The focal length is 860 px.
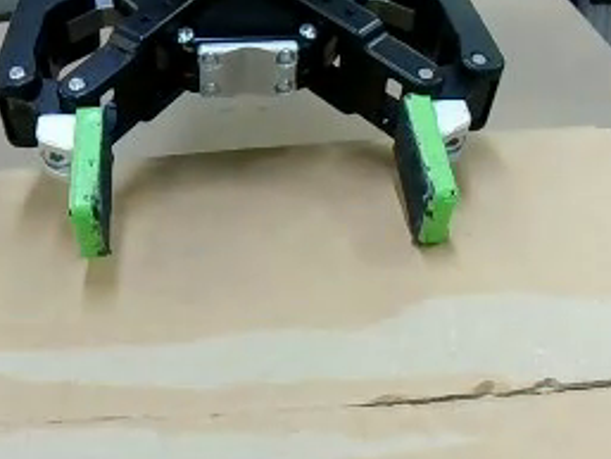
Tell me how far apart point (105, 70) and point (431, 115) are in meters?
0.092

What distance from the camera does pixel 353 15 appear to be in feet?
0.834

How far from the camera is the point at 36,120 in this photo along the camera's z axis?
0.236 meters

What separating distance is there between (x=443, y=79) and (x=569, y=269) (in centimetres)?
6.5

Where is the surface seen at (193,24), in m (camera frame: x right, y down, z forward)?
(-0.033, -0.063, 0.258)

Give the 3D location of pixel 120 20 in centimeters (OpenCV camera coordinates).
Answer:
(-5.7, -6.7, 26.3)

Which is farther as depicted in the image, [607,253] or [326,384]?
[607,253]

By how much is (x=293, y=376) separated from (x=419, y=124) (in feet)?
0.267

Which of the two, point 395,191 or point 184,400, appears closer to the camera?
point 184,400

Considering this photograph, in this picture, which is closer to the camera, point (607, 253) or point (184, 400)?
point (184, 400)

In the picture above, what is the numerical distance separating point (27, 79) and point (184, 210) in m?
0.061

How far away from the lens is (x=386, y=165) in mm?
273

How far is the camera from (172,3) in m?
0.253

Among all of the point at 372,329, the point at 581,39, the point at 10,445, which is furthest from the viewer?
the point at 581,39

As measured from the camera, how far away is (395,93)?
255 mm

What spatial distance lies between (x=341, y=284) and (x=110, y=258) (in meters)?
0.066

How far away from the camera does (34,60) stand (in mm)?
241

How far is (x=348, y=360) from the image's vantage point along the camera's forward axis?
0.201 m

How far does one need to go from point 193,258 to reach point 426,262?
6.4cm

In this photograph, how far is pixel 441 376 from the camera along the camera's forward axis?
0.197 meters

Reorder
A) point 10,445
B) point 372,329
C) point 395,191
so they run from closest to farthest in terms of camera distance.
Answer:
point 10,445
point 372,329
point 395,191

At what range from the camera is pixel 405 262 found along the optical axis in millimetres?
233

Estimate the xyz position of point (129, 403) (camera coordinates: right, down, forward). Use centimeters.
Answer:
(-3.9, 3.9, 18.9)
